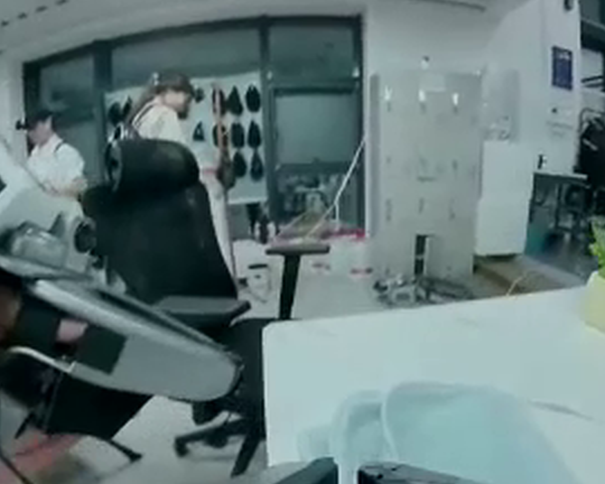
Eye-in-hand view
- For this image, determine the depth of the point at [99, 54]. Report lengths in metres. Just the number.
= 3.188
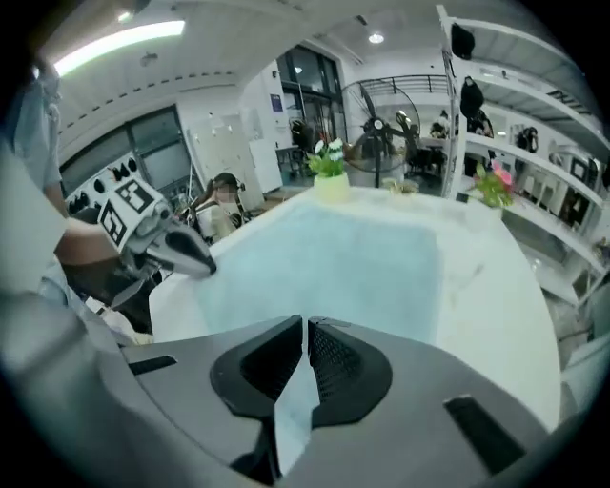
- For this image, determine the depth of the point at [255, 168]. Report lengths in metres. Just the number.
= 2.417
